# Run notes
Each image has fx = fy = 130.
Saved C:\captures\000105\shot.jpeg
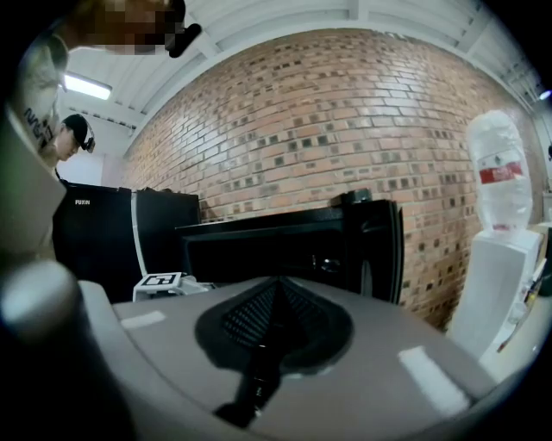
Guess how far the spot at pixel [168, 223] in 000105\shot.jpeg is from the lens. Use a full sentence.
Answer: The spot at pixel [168, 223] in 000105\shot.jpeg lies at roughly 20.7 in from the camera.
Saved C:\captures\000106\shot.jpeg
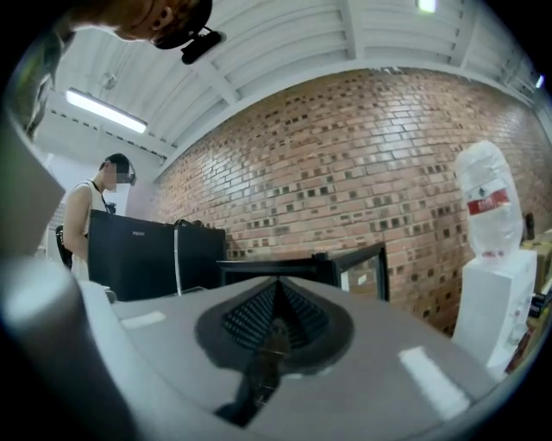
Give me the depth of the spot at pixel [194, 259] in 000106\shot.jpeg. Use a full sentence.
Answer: In camera coordinates, the spot at pixel [194, 259] in 000106\shot.jpeg has a depth of 26.7 in.
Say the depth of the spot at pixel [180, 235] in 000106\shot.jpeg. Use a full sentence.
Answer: In camera coordinates, the spot at pixel [180, 235] in 000106\shot.jpeg has a depth of 24.8 in.
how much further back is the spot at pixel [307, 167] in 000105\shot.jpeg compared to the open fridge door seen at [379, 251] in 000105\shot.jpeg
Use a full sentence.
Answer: The spot at pixel [307, 167] in 000105\shot.jpeg is more remote from the camera than the open fridge door seen at [379, 251] in 000105\shot.jpeg by 16.8 in.
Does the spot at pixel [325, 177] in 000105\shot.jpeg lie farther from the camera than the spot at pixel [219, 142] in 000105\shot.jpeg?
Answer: No
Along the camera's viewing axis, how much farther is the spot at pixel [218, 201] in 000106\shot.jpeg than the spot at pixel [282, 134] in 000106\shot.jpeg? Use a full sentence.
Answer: The distance from the camera to the spot at pixel [218, 201] in 000106\shot.jpeg exceeds that to the spot at pixel [282, 134] in 000106\shot.jpeg by 6.6 in.
